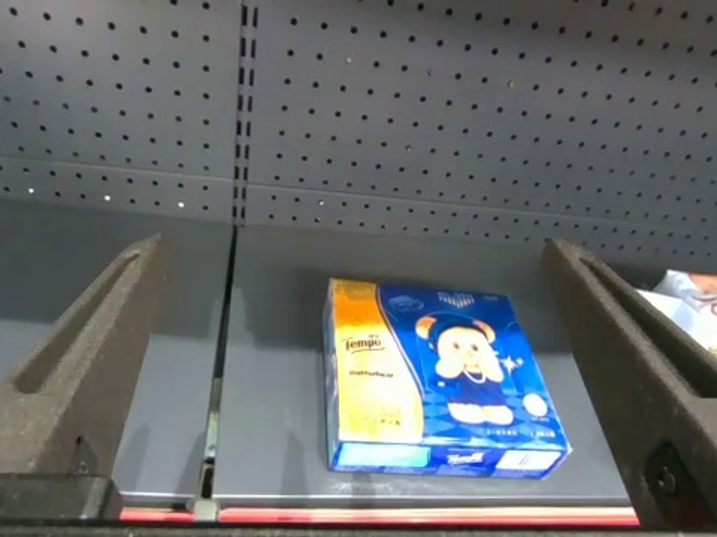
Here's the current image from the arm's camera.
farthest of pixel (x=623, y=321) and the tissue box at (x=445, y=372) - The tissue box at (x=445, y=372)
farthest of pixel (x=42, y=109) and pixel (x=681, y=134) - Pixel (x=681, y=134)
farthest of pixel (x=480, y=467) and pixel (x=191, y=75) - Pixel (x=191, y=75)
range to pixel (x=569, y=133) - 49 centimeters
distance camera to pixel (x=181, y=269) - 44 centimeters
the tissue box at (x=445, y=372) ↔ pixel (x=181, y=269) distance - 25 centimeters
